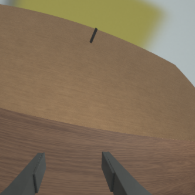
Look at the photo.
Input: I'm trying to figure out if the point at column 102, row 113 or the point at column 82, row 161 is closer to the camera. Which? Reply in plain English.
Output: Of the two, the point at column 102, row 113 and the point at column 82, row 161, the one nearest the camera is the point at column 82, row 161.
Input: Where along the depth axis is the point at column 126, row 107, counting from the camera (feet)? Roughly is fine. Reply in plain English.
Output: From where the picture was taken, the point at column 126, row 107 is about 6 ft away.
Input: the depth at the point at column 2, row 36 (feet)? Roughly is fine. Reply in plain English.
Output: Measured from the camera, the point at column 2, row 36 is 6 ft away.
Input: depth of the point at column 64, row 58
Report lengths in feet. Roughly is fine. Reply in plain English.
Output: The estimated depth of the point at column 64, row 58 from the camera is 7 ft.
